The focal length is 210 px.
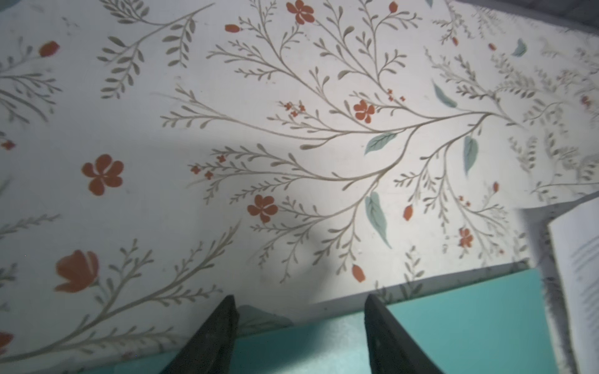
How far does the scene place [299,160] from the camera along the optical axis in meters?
0.123

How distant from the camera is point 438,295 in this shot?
4.93 inches

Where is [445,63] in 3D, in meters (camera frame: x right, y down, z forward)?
(0.118, -0.094, 0.170)

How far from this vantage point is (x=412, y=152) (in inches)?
5.73

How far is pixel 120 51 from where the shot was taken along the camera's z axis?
108mm

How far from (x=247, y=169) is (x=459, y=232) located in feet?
0.476

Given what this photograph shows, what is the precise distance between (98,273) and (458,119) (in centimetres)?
23.7

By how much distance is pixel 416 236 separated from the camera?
134 mm

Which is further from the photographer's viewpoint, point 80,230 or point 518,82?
point 518,82

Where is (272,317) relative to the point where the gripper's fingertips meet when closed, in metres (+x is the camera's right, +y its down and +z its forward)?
(-0.013, 0.009, 0.010)

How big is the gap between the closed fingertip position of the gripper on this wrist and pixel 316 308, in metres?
0.020

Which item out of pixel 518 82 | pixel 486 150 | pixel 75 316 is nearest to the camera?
pixel 75 316

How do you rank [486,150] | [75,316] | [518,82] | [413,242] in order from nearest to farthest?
[75,316]
[413,242]
[486,150]
[518,82]

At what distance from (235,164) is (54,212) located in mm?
77

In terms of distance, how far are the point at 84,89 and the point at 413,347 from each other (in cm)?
17.0

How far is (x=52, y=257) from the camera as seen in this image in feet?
0.286

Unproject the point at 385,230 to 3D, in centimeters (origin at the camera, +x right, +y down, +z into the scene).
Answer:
(5.3, 2.5, 12.9)

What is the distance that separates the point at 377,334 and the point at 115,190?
12.6 cm

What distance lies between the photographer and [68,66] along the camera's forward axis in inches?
3.98

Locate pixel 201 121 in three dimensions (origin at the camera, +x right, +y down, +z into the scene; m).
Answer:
(-0.053, -0.033, 0.113)

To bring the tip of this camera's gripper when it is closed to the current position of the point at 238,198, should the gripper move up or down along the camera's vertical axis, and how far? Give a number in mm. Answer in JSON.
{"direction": "up", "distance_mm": 46}

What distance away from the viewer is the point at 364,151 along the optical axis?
0.136 metres

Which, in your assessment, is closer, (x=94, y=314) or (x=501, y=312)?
(x=94, y=314)

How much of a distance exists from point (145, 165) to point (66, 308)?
62 millimetres

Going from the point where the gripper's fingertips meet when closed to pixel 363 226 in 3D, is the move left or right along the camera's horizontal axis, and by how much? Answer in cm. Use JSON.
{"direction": "right", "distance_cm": 3.9}

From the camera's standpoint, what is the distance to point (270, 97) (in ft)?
0.411
